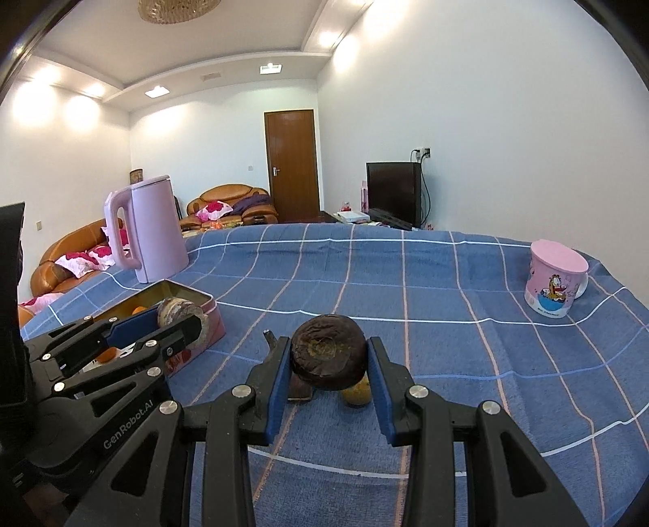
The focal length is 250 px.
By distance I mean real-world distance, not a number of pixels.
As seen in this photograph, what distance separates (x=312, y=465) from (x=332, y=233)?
0.37 metres

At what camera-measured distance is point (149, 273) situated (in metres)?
0.43

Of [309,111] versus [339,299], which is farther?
[309,111]

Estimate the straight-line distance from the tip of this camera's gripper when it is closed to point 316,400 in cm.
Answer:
8.7

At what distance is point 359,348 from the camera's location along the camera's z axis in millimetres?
109

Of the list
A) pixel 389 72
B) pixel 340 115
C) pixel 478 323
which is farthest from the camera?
pixel 340 115

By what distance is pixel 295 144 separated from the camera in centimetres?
389.8

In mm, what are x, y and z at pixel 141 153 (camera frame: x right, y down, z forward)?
(-3322, -2246, 3113)

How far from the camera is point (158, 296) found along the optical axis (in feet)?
1.06

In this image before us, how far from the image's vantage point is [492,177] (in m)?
0.98

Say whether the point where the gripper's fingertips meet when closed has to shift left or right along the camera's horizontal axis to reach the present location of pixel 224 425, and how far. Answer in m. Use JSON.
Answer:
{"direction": "left", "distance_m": 0.030}

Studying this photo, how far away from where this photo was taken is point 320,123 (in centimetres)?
373.6

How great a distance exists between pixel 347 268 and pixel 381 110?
6.997 ft

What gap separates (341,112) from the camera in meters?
2.72

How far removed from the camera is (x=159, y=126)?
3033mm

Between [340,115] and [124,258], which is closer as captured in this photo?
[124,258]

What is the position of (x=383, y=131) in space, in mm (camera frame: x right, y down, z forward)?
(508, -1319, 1913)

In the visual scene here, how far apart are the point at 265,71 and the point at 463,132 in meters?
3.60

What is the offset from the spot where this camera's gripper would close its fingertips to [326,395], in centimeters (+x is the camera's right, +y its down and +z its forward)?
(-0.2, 6.1, 6.4)

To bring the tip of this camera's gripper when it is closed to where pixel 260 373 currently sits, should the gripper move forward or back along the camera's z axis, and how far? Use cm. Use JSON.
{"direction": "back", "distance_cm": 4.1}

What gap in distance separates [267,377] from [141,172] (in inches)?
195.45

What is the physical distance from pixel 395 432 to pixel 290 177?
4.50 meters

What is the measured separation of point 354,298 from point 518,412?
247 mm

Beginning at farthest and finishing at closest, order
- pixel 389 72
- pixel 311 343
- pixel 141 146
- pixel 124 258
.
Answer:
1. pixel 141 146
2. pixel 389 72
3. pixel 124 258
4. pixel 311 343

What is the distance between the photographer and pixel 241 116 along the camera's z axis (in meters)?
3.44

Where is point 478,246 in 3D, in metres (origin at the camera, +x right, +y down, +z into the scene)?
(0.252, -0.054, 0.359)

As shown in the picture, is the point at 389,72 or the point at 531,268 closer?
the point at 531,268
